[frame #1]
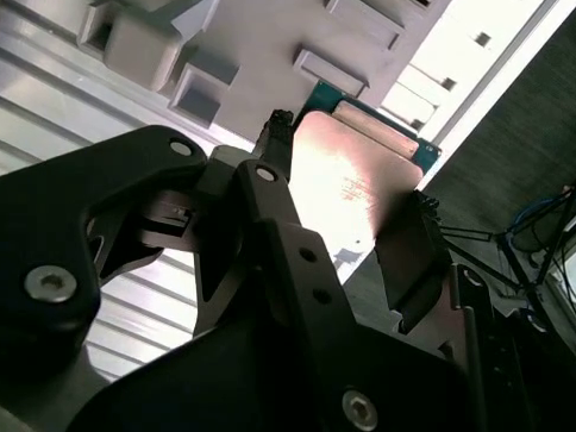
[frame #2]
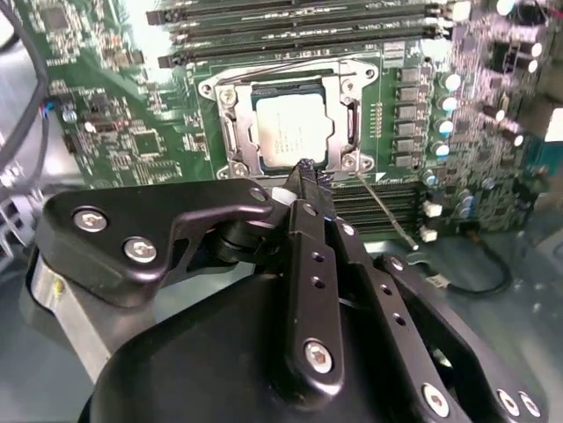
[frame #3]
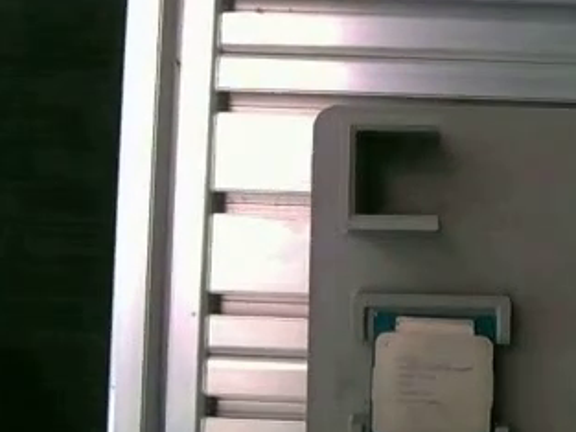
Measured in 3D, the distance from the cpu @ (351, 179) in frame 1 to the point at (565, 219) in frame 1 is 1.199m.
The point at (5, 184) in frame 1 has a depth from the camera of 0.075m.
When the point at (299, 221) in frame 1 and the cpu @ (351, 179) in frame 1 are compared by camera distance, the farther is the cpu @ (351, 179) in frame 1.
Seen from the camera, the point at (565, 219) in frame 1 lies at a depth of 1.137m.
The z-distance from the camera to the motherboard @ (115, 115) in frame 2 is 0.212m.
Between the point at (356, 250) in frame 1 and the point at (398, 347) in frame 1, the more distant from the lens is the point at (356, 250) in frame 1.
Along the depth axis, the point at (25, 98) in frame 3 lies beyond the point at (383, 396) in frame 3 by 0.956m.
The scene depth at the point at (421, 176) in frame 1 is 0.144m.
